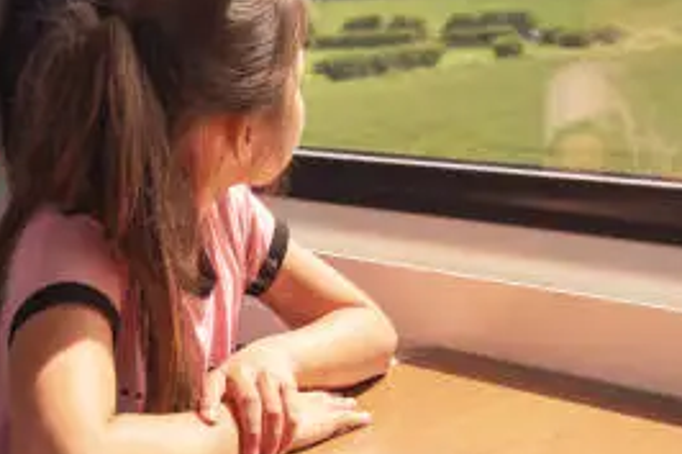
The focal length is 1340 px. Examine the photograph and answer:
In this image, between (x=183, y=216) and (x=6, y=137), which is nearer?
(x=183, y=216)

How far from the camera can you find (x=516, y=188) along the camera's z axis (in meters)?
1.69

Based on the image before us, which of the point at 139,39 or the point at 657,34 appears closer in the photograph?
the point at 139,39

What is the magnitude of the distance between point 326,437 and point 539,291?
40 cm

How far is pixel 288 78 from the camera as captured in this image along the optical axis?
1274 mm

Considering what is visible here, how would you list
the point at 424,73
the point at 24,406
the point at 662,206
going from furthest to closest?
the point at 424,73 → the point at 662,206 → the point at 24,406

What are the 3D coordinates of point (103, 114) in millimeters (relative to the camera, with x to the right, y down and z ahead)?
(-210, -100, 1186)

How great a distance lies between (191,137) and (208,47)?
9 cm

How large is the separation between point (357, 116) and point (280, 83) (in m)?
0.75

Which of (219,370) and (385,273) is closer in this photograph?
(219,370)

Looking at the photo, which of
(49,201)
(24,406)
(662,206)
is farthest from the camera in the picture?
(662,206)

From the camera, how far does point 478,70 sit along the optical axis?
1.92 m

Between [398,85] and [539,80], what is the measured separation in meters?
0.25

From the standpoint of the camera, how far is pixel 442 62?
197 cm

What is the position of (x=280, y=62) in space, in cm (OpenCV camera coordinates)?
(-6, -16, 126)

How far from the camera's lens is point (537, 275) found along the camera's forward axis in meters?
1.62

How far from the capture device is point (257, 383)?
3.66ft

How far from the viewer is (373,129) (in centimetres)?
198

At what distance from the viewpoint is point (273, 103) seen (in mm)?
1256

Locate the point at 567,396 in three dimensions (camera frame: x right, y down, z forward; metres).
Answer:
(0.22, 0.17, 1.32)

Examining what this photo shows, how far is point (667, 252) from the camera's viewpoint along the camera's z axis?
59.8 inches

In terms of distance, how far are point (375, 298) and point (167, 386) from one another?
50cm

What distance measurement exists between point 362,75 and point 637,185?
60 centimetres
